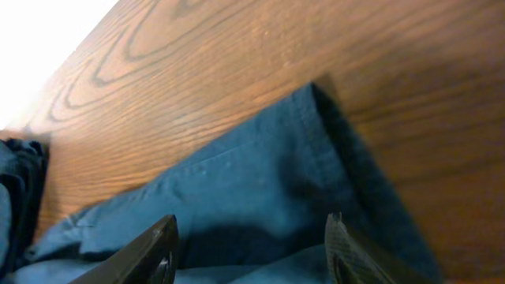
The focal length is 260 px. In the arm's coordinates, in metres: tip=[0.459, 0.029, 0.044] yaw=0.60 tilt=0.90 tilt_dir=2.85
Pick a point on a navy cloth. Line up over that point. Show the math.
Navy cloth: pixel (251, 194)
Where the gripper would land: (311, 224)
Gap right in the picture ~ -0.038 m
Gap up in the picture ~ 0.015 m
Picture right, in the arm's axes = (cos(yaw), sin(yaw)) = (cos(0.60), sin(0.60)) = (0.825, 0.565)
Picture up, in the arm's axes = (-sin(yaw), cos(yaw)) = (-0.565, 0.825)
Move = gap right * picture right + gap up * picture up = -0.038 * (0.825, 0.565) + 0.015 * (-0.565, 0.825) = (-0.040, -0.009) m
New position = tip + move = (0.459, 0.029) + (-0.040, -0.009) = (0.419, 0.020) m
Distance to move = sqrt((-0.040)**2 + (-0.009)**2) = 0.041 m
Lined up before moving (within 0.02 m)? 0.041 >= 0.02, so no
